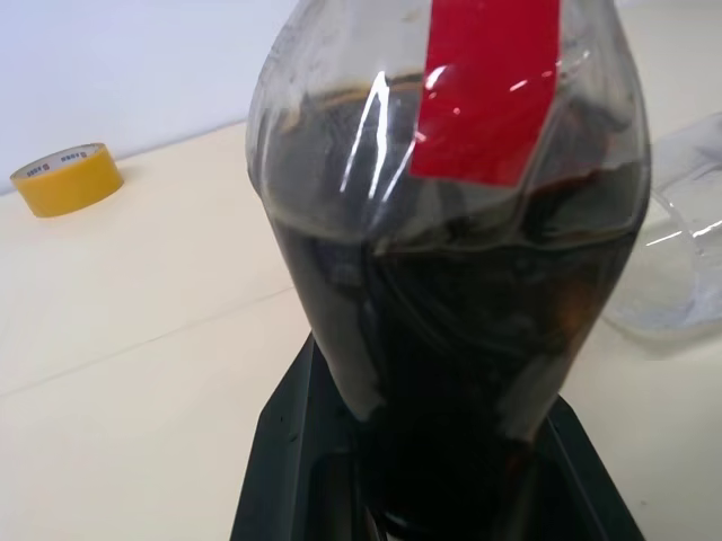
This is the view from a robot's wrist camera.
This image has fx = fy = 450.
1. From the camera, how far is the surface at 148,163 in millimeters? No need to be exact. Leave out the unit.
466
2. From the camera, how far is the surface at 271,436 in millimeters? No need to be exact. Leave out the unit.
62
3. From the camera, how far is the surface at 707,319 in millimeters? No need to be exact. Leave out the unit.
166
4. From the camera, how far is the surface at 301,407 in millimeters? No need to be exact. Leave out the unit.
65
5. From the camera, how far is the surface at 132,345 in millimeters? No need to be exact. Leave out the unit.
214
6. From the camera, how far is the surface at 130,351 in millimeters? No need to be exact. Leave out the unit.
211
